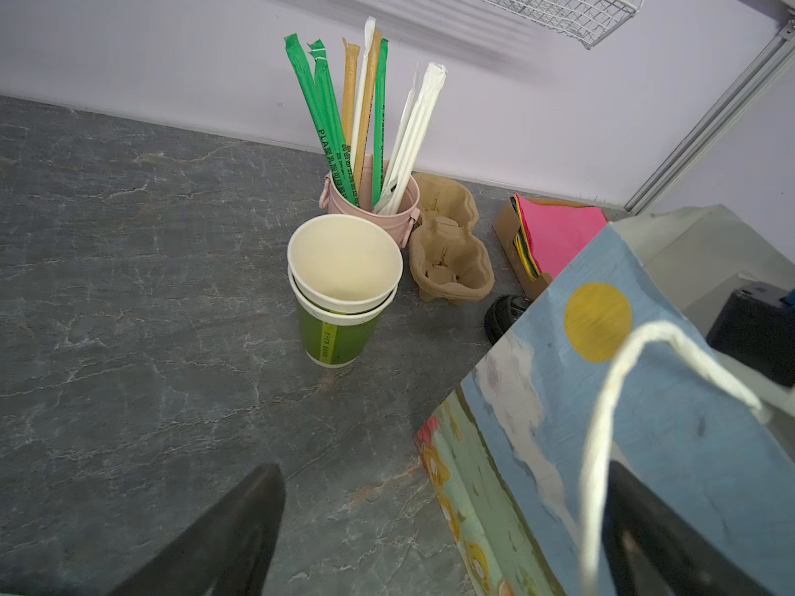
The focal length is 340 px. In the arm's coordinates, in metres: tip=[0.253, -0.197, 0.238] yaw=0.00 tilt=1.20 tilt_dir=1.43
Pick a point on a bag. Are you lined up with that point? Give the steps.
Bag: pixel (672, 438)
Going straight down, the gripper lands at: (330, 561)
Gap right in the image ~ 0.082 m
Gap up in the image ~ 0.016 m
Image right, in the arm's axes = (cos(yaw), sin(yaw)) = (cos(0.00), sin(0.00)) = (1.000, 0.000)
Image up, in the arm's axes = (-sin(yaw), cos(yaw)) = (0.000, 1.000)
Move = gap right * image right + gap up * image up = 0.082 * (1.000, 0.000) + 0.016 * (0.000, 1.000) = (0.082, 0.016) m
New position = tip + move = (0.253, -0.197) + (0.082, 0.016) = (0.335, -0.181) m
Distance to move = sqrt(0.082**2 + 0.016**2) = 0.084 m
Lined up (within 0.02 m)? 0.084 >= 0.02, so no
